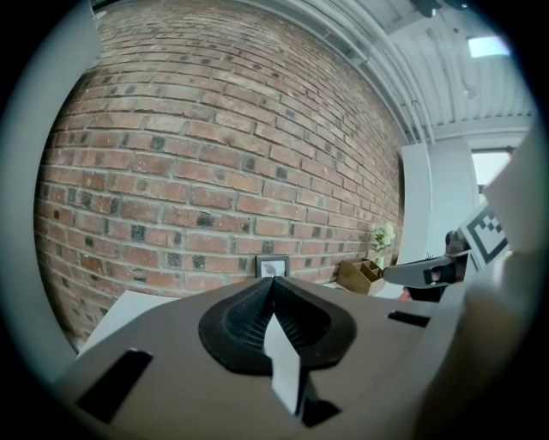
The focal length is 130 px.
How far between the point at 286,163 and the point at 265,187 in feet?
0.357

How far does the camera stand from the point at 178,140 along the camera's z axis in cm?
26.0

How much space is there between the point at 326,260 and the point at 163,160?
647mm

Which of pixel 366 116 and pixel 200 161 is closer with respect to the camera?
pixel 200 161

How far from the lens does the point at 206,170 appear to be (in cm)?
29.9

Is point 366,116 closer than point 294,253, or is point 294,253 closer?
point 294,253

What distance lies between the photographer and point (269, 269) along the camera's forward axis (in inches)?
14.43

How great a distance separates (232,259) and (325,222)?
0.365 metres

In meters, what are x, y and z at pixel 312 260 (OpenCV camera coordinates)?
(0.154, 0.168, 0.471)

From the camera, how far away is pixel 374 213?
690 mm

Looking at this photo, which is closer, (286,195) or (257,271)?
(257,271)

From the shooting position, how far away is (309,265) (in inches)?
18.34

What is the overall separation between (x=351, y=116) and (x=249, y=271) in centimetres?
92.0

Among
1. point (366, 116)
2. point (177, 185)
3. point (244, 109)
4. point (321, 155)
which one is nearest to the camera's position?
point (177, 185)

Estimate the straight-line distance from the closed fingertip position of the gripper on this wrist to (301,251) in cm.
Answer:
35.5

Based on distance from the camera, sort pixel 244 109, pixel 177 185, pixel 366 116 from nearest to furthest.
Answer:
pixel 177 185
pixel 244 109
pixel 366 116

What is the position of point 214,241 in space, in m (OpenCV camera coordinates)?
(-0.151, 0.063, 0.320)

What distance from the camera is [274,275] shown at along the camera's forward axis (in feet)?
1.212

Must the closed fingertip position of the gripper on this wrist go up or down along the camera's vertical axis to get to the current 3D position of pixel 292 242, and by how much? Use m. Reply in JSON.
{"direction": "down", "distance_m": 0.033}

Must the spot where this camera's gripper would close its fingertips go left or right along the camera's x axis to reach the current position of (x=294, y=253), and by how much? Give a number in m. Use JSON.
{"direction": "right", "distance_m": 0.068}

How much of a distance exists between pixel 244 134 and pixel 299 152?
0.196m

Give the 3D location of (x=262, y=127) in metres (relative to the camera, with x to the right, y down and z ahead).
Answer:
(-0.033, -0.275, 0.352)

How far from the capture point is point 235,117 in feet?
1.033

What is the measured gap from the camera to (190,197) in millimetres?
287

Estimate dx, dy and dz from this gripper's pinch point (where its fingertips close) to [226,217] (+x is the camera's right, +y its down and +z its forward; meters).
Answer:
(-0.129, -0.051, 0.221)

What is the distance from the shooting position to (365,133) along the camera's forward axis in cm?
63.1

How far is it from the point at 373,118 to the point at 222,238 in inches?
51.14
